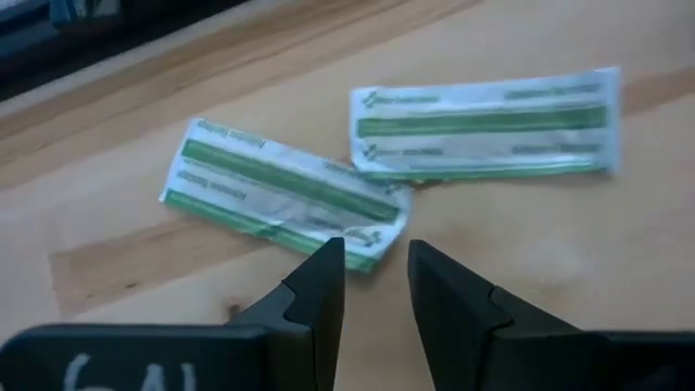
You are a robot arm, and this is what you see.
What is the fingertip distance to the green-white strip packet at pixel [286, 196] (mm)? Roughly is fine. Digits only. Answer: 50
